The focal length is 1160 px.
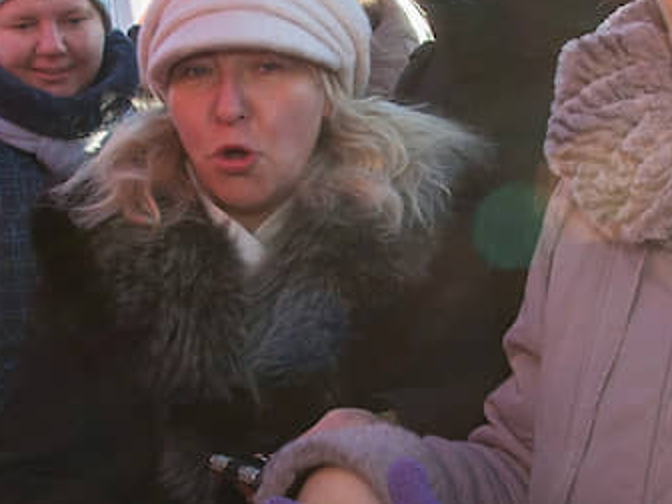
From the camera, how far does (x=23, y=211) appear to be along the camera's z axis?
10.5 ft

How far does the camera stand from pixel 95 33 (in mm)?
3719

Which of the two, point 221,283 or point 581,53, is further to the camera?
point 221,283

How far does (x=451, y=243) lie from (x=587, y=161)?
2.06ft

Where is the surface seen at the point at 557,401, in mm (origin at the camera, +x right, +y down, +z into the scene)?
(337, 230, 1853)

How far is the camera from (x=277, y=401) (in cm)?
236

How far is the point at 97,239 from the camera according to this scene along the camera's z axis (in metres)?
2.51

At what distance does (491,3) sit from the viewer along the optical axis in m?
3.16

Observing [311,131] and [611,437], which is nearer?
[611,437]

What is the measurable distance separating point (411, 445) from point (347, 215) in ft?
2.46

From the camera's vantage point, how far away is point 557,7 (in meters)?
3.07

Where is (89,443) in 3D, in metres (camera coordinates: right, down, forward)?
(-0.51, 0.39, 2.34)

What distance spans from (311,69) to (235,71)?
0.19m

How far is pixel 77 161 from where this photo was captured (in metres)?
3.31

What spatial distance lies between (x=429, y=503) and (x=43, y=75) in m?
2.61

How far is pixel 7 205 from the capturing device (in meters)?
3.18

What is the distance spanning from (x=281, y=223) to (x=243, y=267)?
0.44 ft

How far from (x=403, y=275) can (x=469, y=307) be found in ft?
0.49

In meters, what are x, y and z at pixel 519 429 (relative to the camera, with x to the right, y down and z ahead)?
(0.30, 0.30, 2.01)

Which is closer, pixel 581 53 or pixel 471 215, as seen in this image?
pixel 581 53

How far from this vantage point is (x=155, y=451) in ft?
7.68
